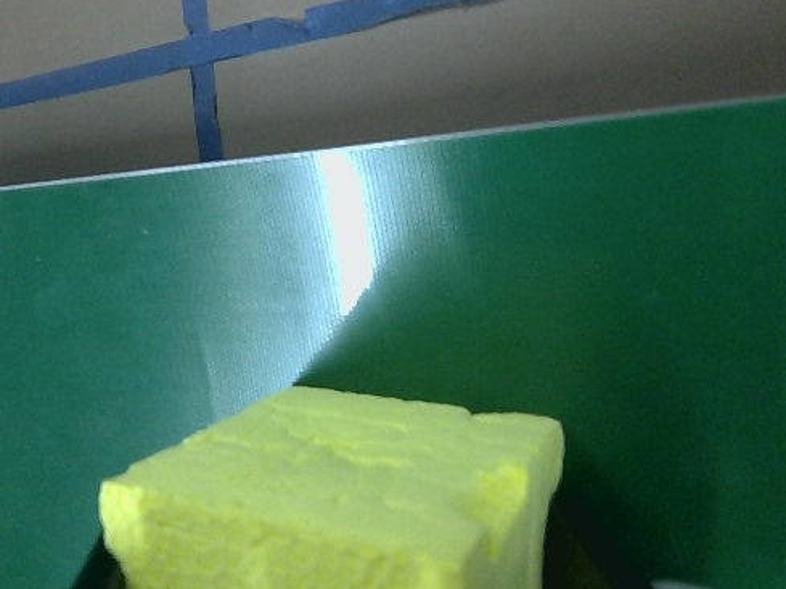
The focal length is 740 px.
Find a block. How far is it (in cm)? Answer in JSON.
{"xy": [338, 531], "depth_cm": 9.7}
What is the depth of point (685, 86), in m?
0.178
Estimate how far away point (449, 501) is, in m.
0.105
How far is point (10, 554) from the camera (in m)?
0.226
